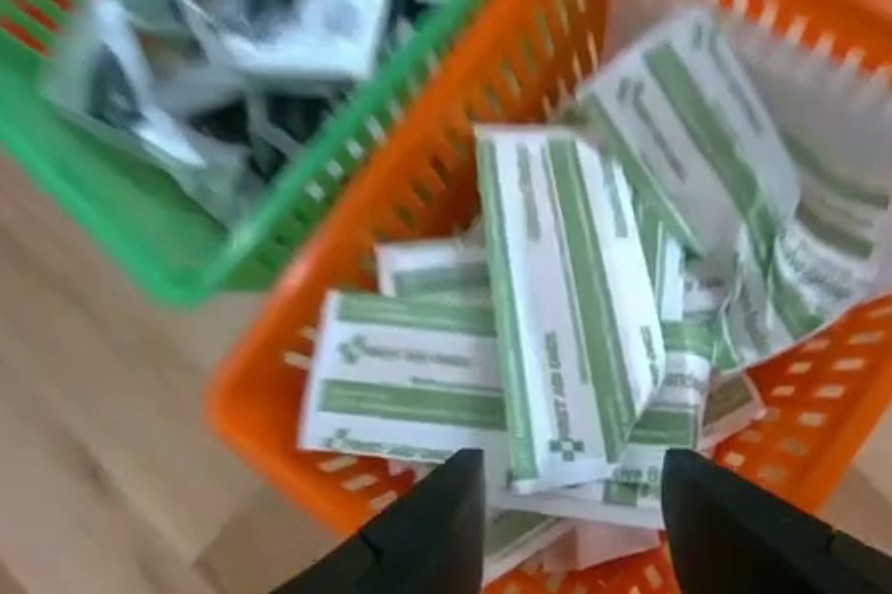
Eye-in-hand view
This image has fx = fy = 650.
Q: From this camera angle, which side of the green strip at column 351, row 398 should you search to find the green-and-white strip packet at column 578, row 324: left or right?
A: right
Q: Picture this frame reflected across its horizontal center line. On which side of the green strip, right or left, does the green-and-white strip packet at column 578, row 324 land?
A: right
